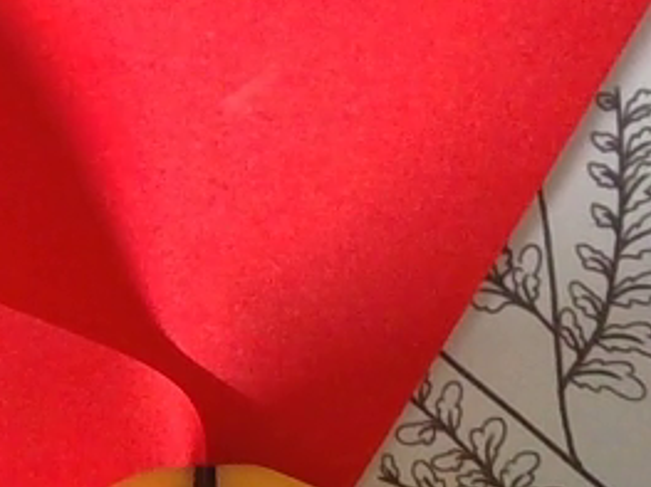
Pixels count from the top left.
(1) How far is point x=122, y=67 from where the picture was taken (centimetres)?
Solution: ~8.8 cm.
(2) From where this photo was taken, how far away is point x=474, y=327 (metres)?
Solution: ~0.090 m.
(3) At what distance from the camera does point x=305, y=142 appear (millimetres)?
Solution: ~87 mm.
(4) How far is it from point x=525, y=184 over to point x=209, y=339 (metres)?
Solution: ~0.032 m.
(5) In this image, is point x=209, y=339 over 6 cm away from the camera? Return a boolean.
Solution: True
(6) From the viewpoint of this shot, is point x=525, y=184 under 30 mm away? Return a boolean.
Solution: False
